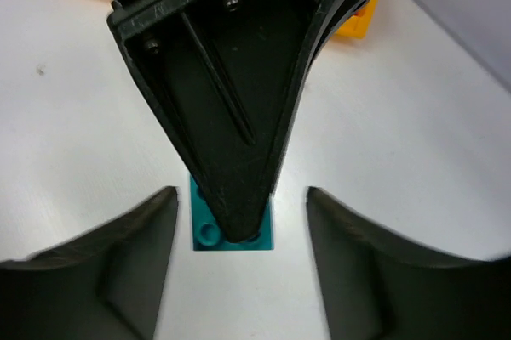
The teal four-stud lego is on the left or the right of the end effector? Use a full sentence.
In the photo, the teal four-stud lego is found to the left of the gripper.

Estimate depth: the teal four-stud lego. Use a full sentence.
The photo places the teal four-stud lego at a depth of 12.5 cm.

